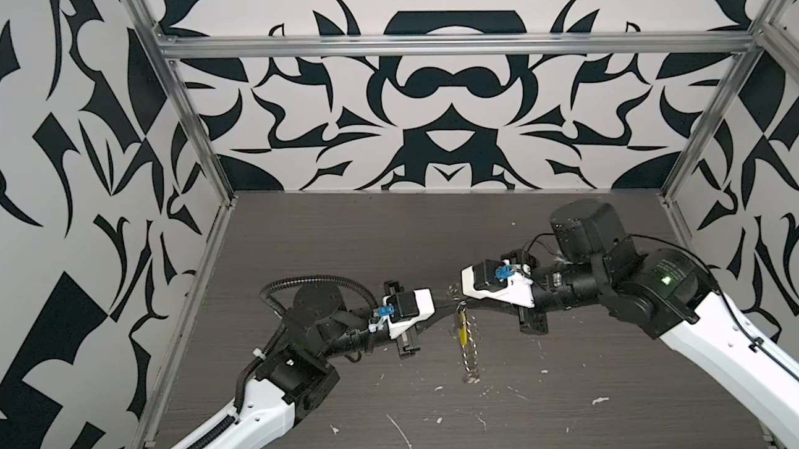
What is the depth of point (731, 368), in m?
0.439
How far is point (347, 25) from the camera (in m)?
0.931
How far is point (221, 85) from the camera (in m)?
1.035
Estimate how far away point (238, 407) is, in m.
0.508
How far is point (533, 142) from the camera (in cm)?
116.7
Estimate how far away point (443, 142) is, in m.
1.156
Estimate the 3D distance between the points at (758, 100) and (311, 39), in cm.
95.2
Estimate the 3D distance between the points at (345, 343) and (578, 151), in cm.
84.3
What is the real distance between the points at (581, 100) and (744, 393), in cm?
78.4
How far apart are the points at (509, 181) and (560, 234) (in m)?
0.764
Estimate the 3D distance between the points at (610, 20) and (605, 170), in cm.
39.9
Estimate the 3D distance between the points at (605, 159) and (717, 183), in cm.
25.6
